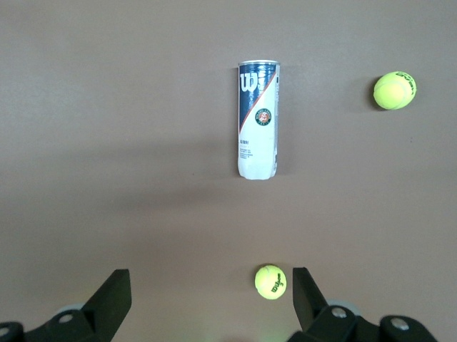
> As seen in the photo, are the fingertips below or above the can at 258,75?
below
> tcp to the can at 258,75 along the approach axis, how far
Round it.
32 centimetres
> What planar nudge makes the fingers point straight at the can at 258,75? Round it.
6 centimetres to the right, 19 centimetres up
